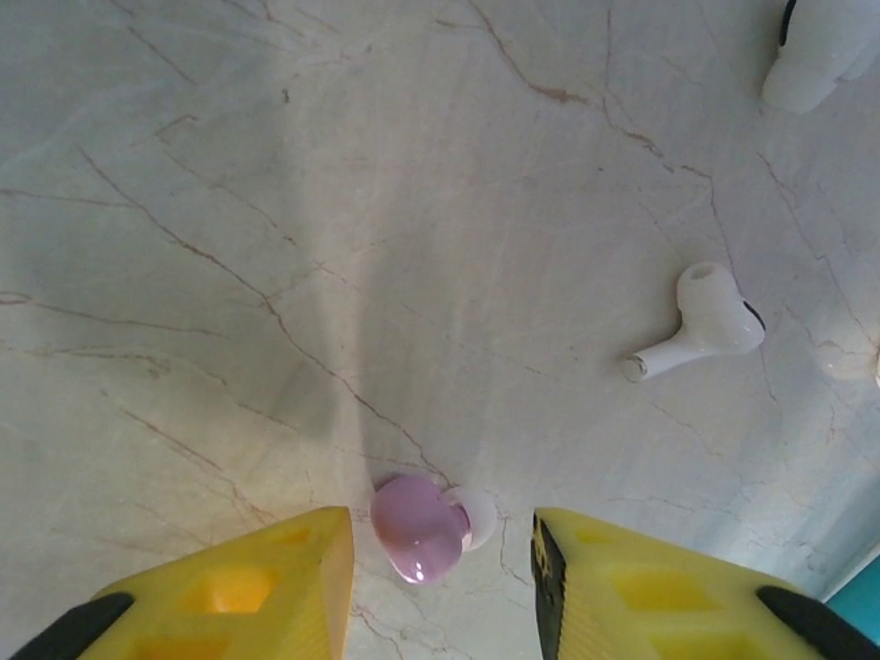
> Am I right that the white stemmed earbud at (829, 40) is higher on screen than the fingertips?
yes
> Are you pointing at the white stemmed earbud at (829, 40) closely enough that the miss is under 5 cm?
no
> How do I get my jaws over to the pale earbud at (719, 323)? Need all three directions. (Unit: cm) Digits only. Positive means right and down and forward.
+6.0, -2.3, +3.7
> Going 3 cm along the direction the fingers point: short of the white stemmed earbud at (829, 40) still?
yes
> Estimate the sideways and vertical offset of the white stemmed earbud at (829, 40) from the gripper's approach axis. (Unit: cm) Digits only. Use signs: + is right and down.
+7.0, -7.7
